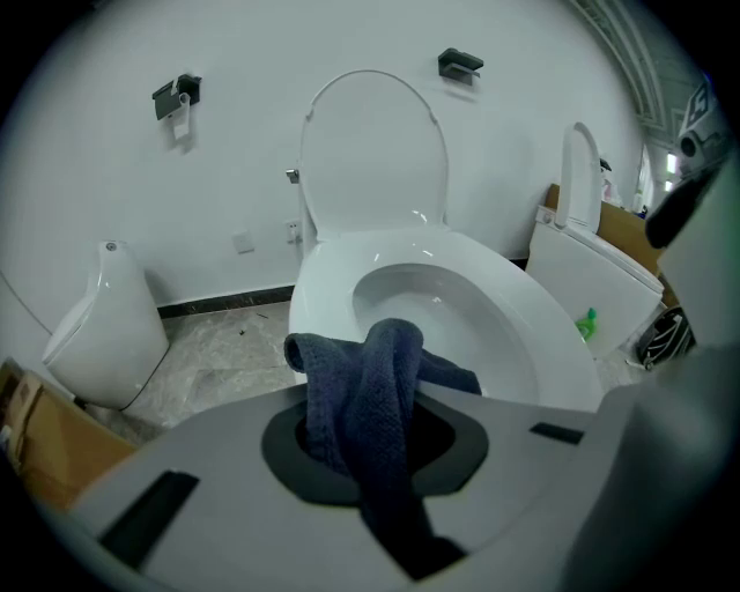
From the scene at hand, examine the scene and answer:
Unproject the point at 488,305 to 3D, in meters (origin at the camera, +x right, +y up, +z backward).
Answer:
(0.192, -0.021, -0.250)

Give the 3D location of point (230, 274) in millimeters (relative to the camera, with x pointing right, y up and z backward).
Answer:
(-695, 92, -734)

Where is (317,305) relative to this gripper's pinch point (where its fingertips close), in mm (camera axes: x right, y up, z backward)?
(-70, 38, -92)

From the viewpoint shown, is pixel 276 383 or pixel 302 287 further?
pixel 276 383

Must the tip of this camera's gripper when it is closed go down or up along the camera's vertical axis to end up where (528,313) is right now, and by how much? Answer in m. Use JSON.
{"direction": "up", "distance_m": 0.023}

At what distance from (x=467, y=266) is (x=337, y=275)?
23.2cm

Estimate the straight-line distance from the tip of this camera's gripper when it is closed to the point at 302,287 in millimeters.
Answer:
156

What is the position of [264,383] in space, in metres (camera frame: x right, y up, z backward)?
(-0.380, -0.326, -0.530)

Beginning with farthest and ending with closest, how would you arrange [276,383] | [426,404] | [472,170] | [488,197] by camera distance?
[488,197]
[472,170]
[276,383]
[426,404]

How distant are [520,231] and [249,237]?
1.530m

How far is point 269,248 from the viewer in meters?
0.708

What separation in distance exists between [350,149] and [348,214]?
0.148m

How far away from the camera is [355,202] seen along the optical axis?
369mm

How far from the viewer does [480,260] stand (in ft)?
0.944

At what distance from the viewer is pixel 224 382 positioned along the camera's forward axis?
1.684ft

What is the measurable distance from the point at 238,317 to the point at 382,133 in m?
0.986

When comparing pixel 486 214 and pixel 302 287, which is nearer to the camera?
pixel 302 287

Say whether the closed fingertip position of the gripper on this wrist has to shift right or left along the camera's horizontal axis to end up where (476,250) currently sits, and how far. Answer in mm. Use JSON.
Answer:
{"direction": "right", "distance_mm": 200}

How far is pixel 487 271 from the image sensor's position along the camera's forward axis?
0.271m

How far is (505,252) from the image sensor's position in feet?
3.169

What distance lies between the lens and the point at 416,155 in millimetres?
345

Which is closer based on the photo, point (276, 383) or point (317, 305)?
point (317, 305)

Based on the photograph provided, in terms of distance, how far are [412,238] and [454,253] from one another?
0.096 meters

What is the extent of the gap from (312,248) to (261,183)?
46.4 centimetres

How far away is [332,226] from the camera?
375 mm

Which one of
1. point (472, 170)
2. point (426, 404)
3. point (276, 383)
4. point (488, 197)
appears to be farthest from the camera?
point (488, 197)

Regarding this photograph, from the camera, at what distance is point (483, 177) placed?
672 mm
